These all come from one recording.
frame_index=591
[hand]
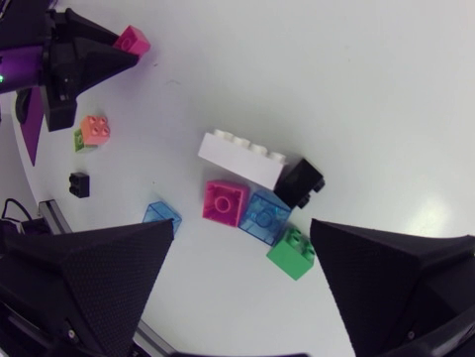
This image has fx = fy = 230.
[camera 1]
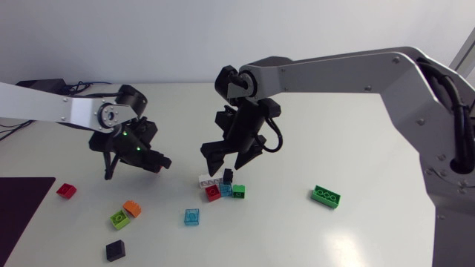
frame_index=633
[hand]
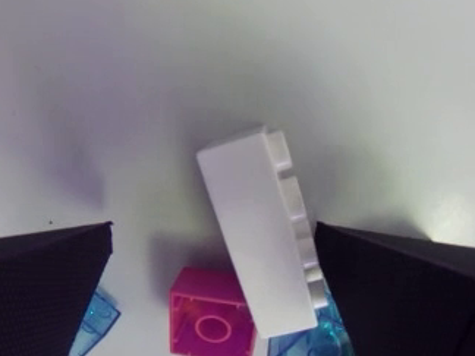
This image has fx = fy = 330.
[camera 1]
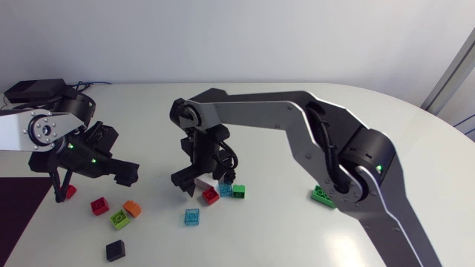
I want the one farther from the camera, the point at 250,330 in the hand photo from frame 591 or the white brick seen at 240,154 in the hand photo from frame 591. The point at 250,330 in the hand photo from frame 591 is farther.
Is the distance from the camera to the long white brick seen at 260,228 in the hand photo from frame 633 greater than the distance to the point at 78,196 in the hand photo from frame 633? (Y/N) N
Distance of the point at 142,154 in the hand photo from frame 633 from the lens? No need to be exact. Looks like 0.12m.
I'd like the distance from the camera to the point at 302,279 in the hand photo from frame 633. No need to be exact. Somewhere near 0.10m.
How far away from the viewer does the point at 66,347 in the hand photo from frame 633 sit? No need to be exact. I'd say 0.08m.
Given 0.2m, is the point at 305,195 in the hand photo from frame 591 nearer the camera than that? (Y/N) Y
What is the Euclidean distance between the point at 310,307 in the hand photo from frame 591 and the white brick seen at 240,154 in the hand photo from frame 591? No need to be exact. My estimate is 0.16m.
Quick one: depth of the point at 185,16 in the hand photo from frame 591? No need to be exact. It's roughly 0.20m from the lens.
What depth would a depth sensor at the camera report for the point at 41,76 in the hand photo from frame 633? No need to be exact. It's about 0.12m away.
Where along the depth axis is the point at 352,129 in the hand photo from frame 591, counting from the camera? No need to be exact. 0.16m.
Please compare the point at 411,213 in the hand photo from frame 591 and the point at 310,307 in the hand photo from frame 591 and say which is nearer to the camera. That would be the point at 411,213 in the hand photo from frame 591.
